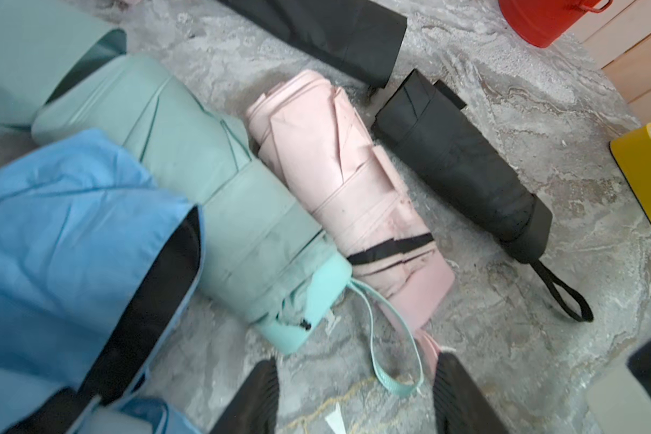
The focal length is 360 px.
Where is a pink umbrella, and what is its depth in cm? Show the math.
Position in the image: (320, 152)
Endpoints: (273, 88), (441, 299)
Size in the image = sqrt((441 - 273)^2 + (299 - 88)^2) = 270 px
True size: about 15.1 cm
Depth = focal length * true size / size in the image = 360 * 15.1 / 270 = 20.1 cm
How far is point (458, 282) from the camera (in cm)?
25.7
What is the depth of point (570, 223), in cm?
33.8
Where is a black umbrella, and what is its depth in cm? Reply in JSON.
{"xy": [302, 6], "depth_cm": 26.6}
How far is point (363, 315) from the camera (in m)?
0.217
